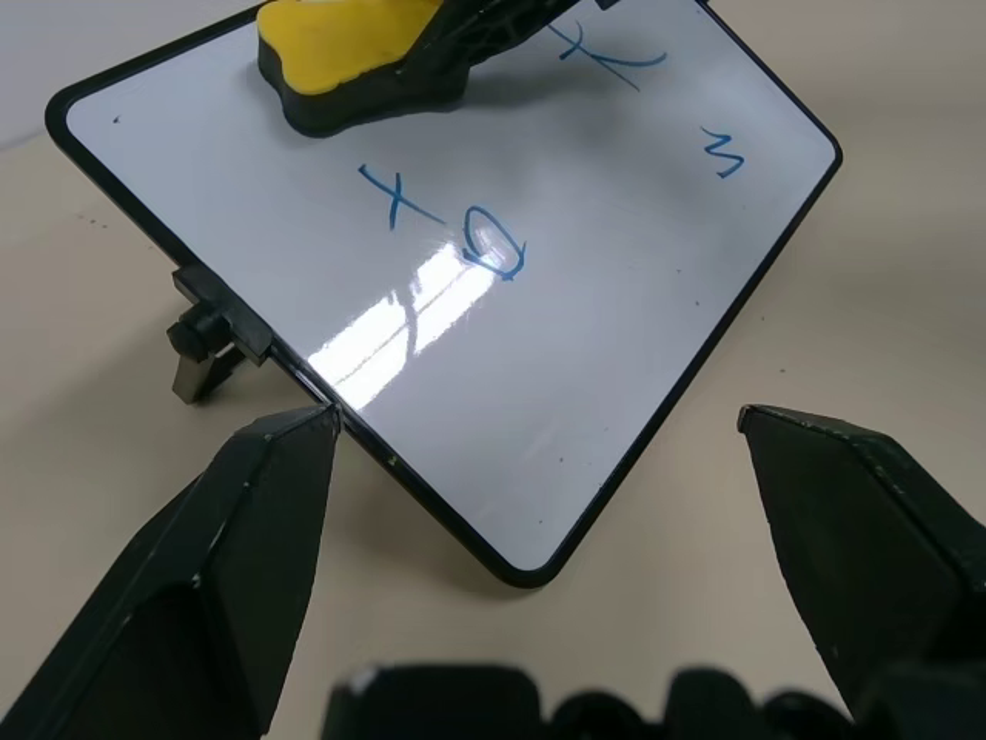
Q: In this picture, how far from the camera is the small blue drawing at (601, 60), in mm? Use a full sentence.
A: From the viewpoint of this photo, the small blue drawing at (601, 60) is 256 mm away.
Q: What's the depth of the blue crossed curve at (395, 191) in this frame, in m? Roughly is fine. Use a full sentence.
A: In camera coordinates, the blue crossed curve at (395, 191) has a depth of 0.20 m.
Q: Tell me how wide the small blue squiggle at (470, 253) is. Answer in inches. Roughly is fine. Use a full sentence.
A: Side to side, the width of the small blue squiggle at (470, 253) is about 1 in.
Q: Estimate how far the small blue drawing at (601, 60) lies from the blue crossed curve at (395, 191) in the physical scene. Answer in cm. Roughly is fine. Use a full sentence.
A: The small blue drawing at (601, 60) lies at a distance from the blue crossed curve at (395, 191) of about 12 cm.
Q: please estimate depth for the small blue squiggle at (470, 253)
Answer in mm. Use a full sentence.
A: The camera sees the small blue squiggle at (470, 253) at a depth of 201 mm.
